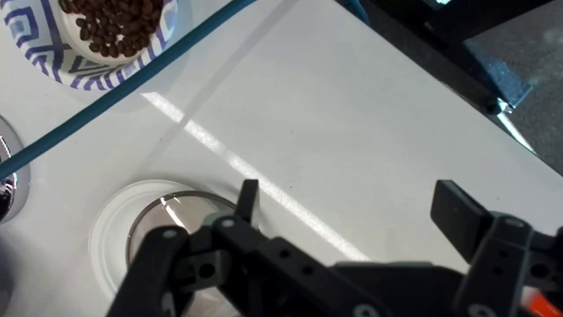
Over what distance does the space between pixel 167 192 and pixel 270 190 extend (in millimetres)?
96

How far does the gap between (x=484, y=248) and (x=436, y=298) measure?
25mm

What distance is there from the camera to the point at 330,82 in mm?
275

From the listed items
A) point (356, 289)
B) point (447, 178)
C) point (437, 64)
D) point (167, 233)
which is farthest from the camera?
point (437, 64)

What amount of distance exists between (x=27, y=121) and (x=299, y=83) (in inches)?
10.66

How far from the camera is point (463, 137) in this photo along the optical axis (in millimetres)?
269

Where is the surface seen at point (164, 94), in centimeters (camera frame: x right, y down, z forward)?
(-10.9, -6.0, 29.7)

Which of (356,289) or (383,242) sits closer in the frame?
(356,289)

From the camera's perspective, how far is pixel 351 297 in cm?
7.3

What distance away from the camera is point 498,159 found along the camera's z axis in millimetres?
269

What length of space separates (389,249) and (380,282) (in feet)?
0.71

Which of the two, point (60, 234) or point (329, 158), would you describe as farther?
point (60, 234)

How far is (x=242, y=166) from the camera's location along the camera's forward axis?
295 mm

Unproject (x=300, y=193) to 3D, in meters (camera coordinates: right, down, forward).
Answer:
(0.015, 0.030, 0.292)

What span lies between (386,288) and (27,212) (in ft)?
1.26

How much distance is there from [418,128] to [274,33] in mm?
146

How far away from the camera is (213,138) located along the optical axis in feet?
0.97

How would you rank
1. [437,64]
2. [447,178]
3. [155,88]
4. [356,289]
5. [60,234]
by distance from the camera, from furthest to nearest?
[437,64] > [60,234] > [155,88] > [447,178] > [356,289]

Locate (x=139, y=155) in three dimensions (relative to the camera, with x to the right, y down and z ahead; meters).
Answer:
(-0.138, -0.004, 0.308)

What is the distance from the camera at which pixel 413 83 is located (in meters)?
0.27

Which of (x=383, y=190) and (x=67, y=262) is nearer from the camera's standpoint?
(x=383, y=190)

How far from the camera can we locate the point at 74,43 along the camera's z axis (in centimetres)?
29.8

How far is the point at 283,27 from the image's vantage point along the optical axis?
0.27m
